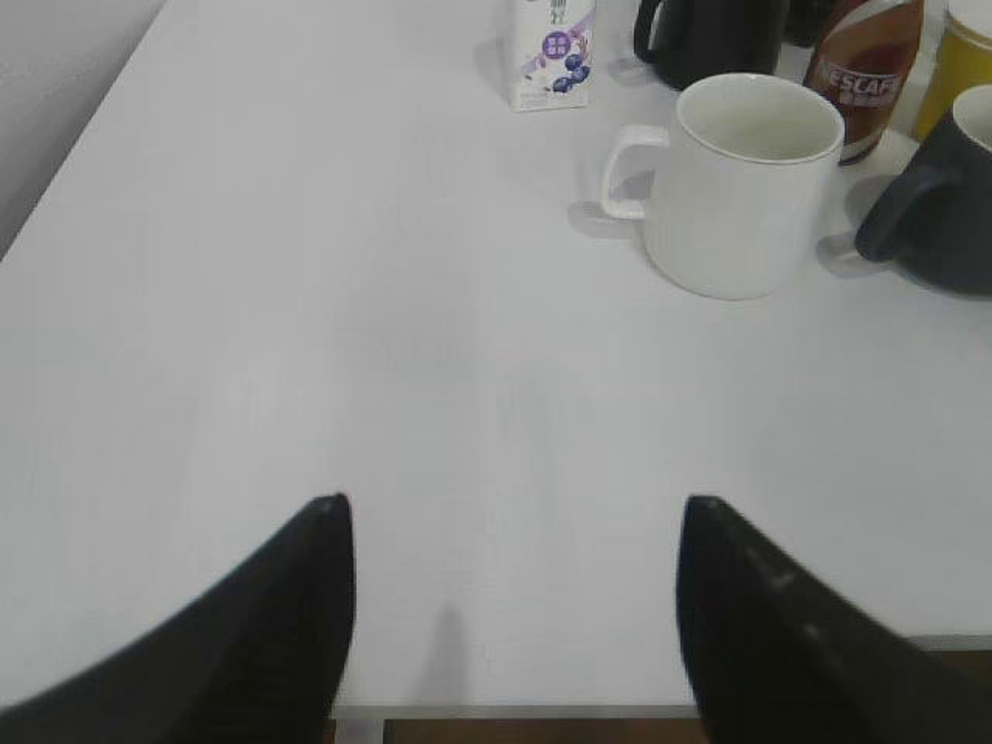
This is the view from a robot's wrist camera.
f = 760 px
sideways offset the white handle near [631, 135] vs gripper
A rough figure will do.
3 in right

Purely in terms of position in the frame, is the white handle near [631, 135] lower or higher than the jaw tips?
higher

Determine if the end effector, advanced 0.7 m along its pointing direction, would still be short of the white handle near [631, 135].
nope

